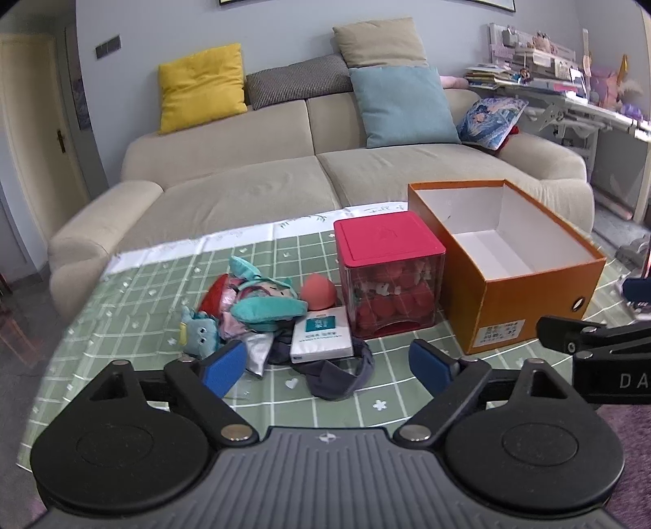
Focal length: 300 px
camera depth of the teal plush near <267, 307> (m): 0.385
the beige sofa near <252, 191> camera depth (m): 0.876
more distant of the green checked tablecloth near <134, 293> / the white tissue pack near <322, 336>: green checked tablecloth
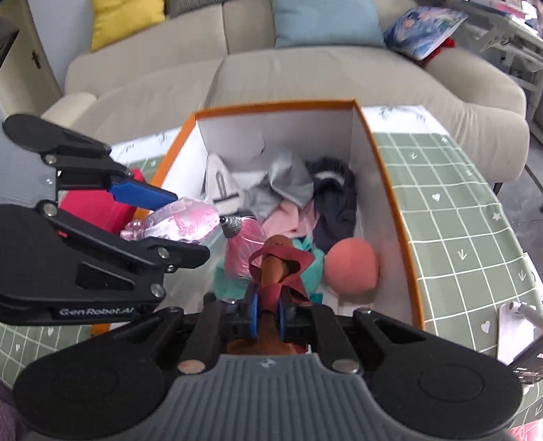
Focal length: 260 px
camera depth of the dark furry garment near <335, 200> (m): 0.298
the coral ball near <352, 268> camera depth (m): 0.203
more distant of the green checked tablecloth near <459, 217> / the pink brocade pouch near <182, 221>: green checked tablecloth
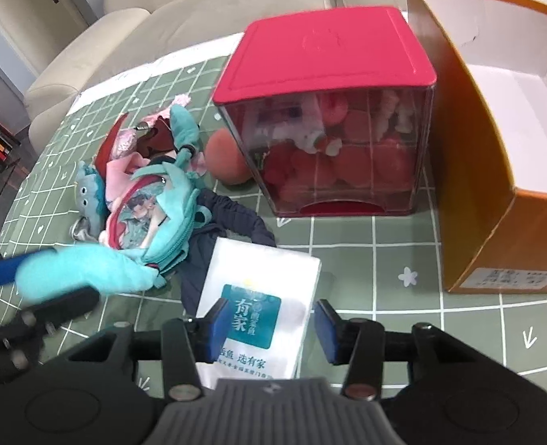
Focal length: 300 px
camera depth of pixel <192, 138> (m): 0.284
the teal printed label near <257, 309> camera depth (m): 0.164
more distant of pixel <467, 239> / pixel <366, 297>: pixel <366, 297>
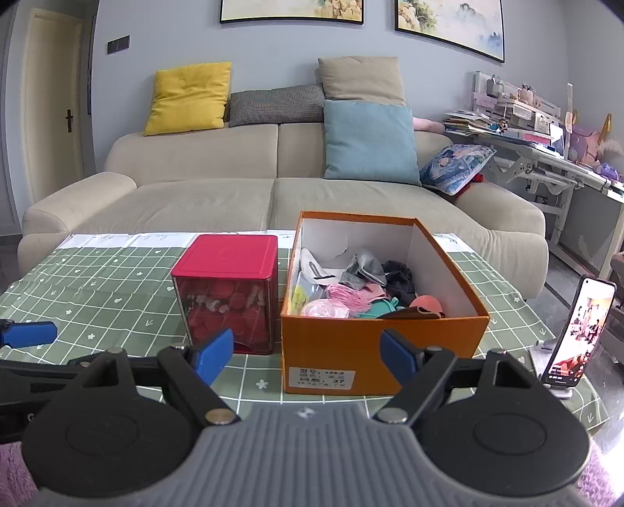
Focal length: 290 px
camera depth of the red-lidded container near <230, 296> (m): 0.311
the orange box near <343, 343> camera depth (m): 0.255
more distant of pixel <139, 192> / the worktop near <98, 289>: pixel <139, 192>
